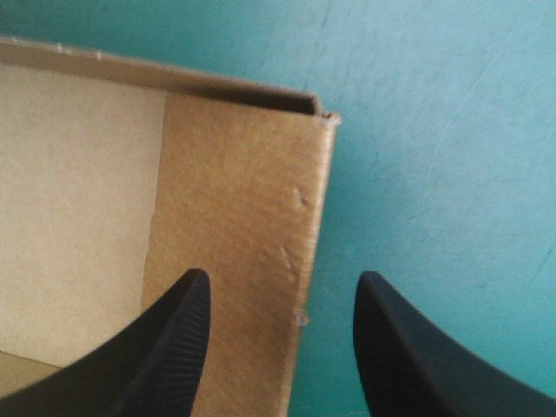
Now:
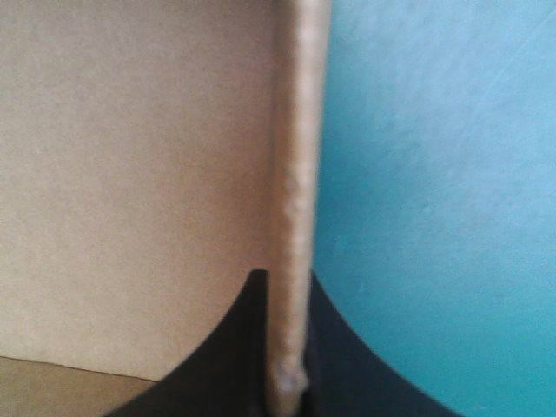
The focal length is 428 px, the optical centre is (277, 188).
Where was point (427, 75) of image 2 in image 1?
[398, 125]
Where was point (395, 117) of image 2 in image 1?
[380, 157]
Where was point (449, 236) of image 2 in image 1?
[432, 241]
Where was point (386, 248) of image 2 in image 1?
[386, 254]
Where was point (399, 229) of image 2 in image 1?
[394, 239]
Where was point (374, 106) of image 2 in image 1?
[364, 150]
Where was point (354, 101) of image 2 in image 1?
[349, 147]
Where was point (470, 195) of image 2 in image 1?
[442, 208]
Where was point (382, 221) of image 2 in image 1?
[380, 234]
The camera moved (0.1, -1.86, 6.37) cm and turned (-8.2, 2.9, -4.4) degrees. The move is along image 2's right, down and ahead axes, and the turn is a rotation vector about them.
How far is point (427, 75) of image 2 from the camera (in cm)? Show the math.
Match in image 1: (398, 125)
Lens distortion: small
Without the rotation = (398, 125) rotated by (8.2, -2.9, 4.4) degrees = (385, 71)
Shift in x = 385 - 427 = -42 px
Pixels from centre = 385 - 277 = 108 px
Depth = (focal length · move right - pixels from centre · move ahead) / shift = (428 · 0.1 - 108 · 6.37) / (-42) = (42.8 - 687.96) / (-42) = -645.16 / (-42) = 15.4 cm
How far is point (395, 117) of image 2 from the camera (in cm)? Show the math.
Match in image 1: (380, 157)
Lens distortion: small
Without the rotation = (380, 157) rotated by (8.2, -2.9, 4.4) degrees = (364, 102)
Shift in x = 364 - 395 = -31 px
Pixels from centre = 364 - 277 = 87 px
Depth = (focal length · move right - pixels from centre · move ahead) / shift = (428 · 0.1 - 87 · 6.37) / (-31) = (42.8 - 554.19) / (-31) = -511.39 / (-31) = 16.5 cm
